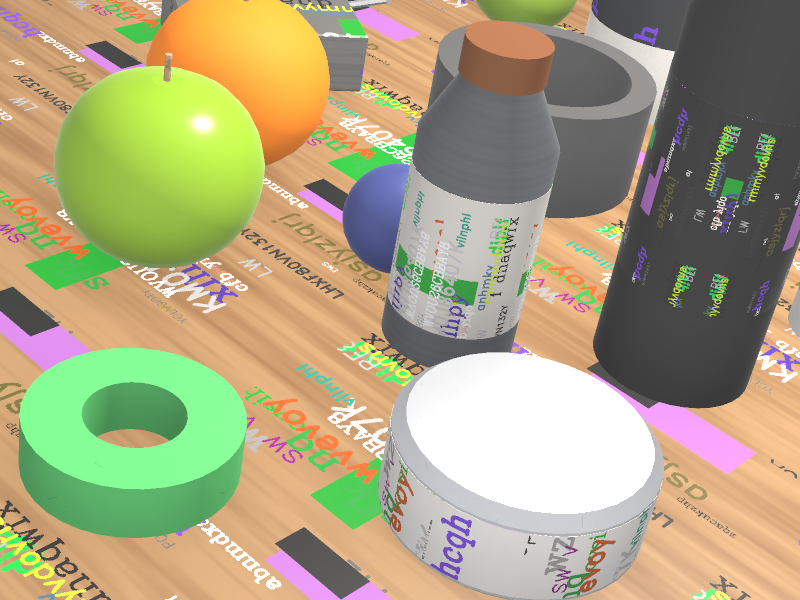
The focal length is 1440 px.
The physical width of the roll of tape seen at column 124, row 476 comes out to 6.6 centimeters.
